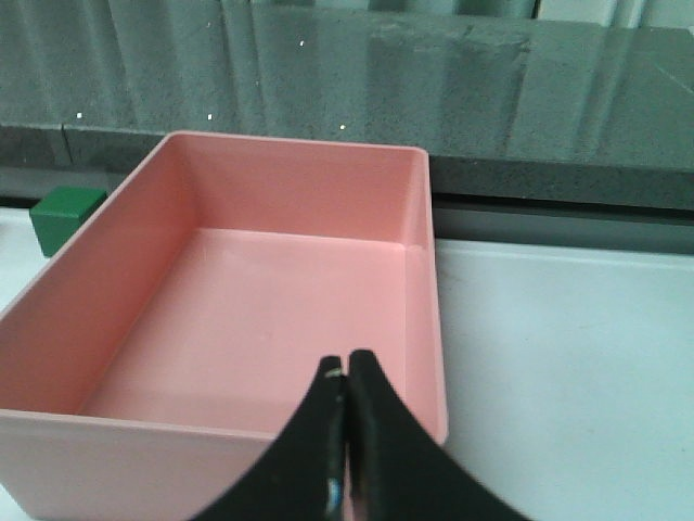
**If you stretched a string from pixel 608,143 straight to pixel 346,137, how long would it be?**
26.3 cm

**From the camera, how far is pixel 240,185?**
52.4 cm

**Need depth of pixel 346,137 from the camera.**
53.5 cm

